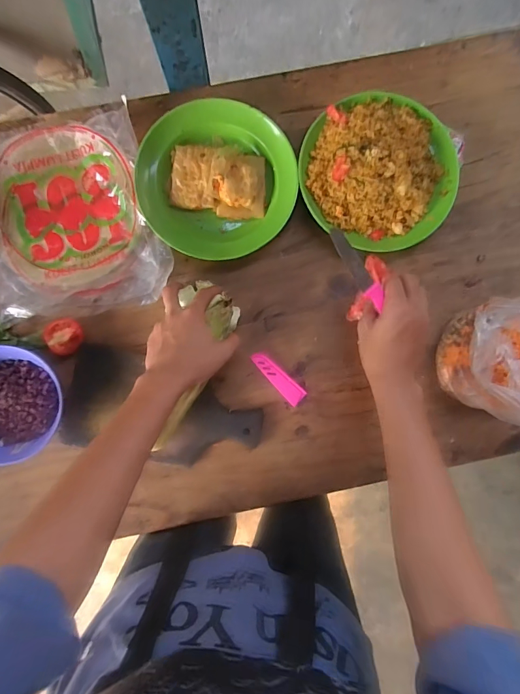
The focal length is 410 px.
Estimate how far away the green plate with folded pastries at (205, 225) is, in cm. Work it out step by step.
Opposite edges: (135, 179), (298, 180)
Actual size ≈ 22.4 cm
Apparent size = √((298 − 135)² + (180 − 179)²) = 163 px
Distance = focal length × actual size / apparent size = 410 × 22.4 / 163 = 56.3 cm
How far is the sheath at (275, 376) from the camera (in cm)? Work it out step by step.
Opposite edges: (252, 355), (301, 401)
Actual size ≈ 9.3 cm
Apparent size = √((301 − 252)² + (401 − 355)²) = 67 px
Distance = focal length × actual size / apparent size = 410 × 9.3 / 67 = 56.9 cm
